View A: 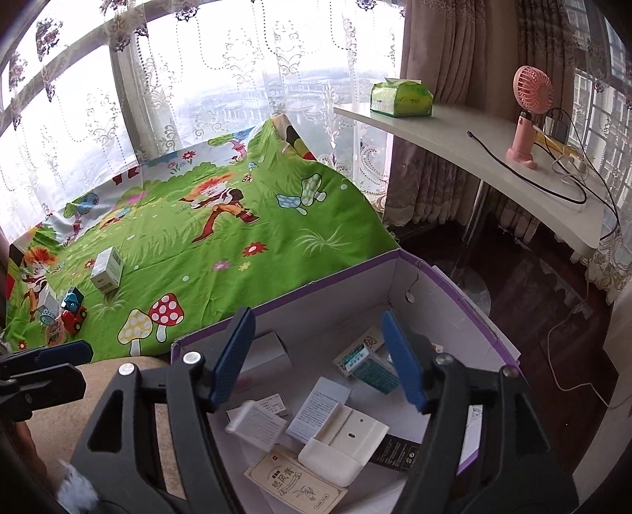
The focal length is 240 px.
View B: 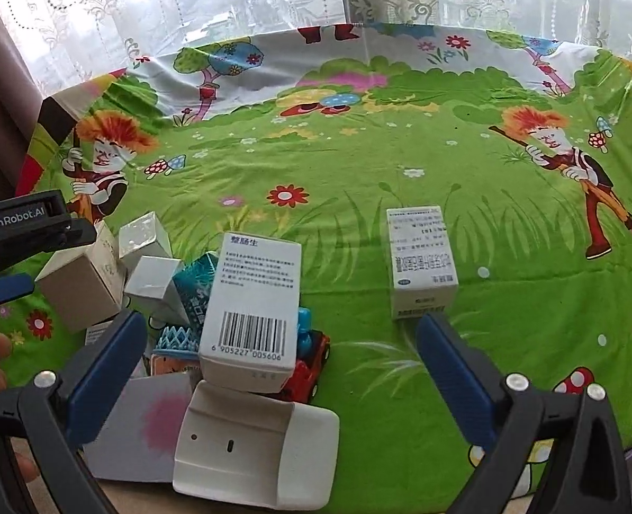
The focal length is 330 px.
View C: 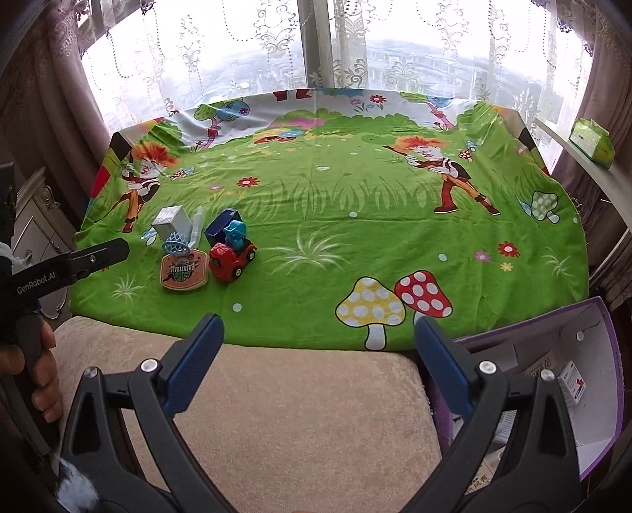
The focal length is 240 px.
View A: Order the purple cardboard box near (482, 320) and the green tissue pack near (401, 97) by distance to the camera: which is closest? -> the purple cardboard box
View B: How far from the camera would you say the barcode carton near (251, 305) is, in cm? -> 13.7 centimetres
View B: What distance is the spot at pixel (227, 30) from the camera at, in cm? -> 47.8 centimetres
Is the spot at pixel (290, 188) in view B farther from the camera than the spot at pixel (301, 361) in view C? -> yes
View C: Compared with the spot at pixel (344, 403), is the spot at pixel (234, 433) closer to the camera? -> yes
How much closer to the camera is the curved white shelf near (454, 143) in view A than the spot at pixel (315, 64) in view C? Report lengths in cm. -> 17.9 centimetres
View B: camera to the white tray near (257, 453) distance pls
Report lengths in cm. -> 15.4 centimetres
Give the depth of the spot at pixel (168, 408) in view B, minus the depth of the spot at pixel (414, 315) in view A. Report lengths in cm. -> -16.4 centimetres
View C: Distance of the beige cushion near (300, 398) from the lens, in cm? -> 13.2 centimetres
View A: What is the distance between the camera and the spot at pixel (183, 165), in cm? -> 60.6 centimetres
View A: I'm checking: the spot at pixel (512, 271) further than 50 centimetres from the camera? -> yes
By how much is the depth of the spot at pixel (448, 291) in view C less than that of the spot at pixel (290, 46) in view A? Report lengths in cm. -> 33.4 centimetres
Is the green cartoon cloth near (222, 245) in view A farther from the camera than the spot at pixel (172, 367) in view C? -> yes
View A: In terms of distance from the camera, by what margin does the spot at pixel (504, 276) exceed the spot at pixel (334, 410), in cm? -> 84.3 centimetres
